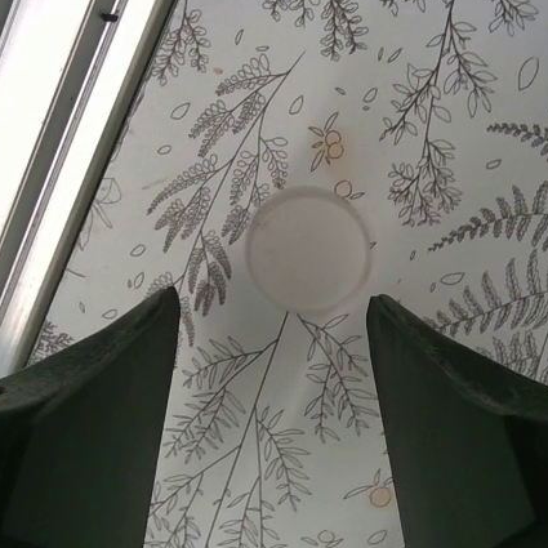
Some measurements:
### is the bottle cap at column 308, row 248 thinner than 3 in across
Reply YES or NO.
YES.

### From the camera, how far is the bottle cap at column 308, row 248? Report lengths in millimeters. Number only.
170

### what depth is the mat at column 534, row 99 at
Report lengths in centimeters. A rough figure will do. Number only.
16

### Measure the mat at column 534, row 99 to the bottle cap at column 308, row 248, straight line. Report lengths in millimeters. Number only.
87

